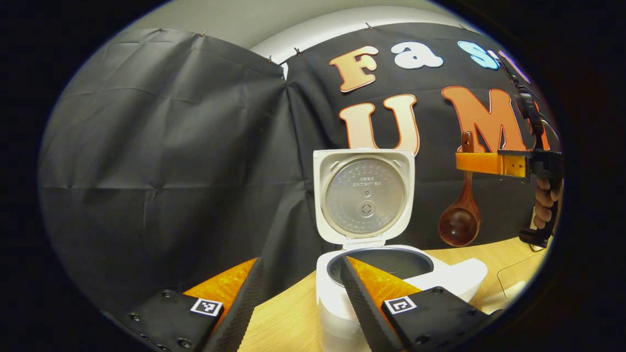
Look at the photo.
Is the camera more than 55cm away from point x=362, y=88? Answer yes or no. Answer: Yes.
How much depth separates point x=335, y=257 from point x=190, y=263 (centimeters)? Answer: 9.8
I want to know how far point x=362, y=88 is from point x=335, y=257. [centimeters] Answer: 77.4
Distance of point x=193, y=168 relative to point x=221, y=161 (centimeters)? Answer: 11.8
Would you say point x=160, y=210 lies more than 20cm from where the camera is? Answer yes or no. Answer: Yes.
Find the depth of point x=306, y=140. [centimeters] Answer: 93.6
